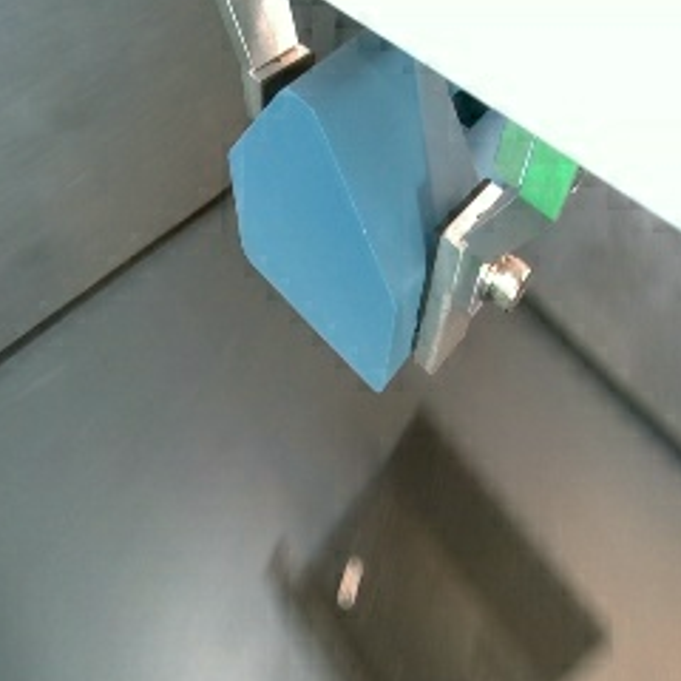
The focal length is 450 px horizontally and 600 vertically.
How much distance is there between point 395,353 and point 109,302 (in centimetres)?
25.7

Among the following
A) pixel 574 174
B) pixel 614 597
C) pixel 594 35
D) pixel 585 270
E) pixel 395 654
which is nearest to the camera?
pixel 594 35

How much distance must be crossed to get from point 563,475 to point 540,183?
0.221 metres

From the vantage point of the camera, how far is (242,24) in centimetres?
13.5

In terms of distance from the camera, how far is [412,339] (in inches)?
5.34

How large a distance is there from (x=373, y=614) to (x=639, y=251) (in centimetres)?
23.5

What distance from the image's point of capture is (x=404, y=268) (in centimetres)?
11.6

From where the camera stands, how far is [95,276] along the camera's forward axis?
30.6cm

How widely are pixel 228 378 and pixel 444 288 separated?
0.672 ft

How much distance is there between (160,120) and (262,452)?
196 mm

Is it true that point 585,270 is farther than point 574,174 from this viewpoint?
Yes

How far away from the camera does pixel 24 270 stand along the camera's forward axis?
11.18 inches

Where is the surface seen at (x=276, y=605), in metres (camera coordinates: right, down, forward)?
(-0.035, 0.108, 0.237)

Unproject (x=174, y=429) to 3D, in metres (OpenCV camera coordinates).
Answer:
(-0.104, 0.042, 0.275)

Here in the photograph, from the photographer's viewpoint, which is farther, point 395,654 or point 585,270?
point 585,270

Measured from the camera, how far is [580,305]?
30.3 cm

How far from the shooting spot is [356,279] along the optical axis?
123 mm

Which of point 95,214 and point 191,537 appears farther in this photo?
point 95,214

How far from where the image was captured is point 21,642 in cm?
22.3

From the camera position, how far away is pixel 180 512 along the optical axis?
0.836 feet

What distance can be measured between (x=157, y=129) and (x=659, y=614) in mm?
389

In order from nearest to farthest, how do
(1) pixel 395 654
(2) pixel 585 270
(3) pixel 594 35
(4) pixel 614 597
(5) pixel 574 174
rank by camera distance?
1. (3) pixel 594 35
2. (5) pixel 574 174
3. (1) pixel 395 654
4. (4) pixel 614 597
5. (2) pixel 585 270

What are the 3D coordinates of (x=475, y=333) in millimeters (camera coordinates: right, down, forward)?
(95, -4, 315)
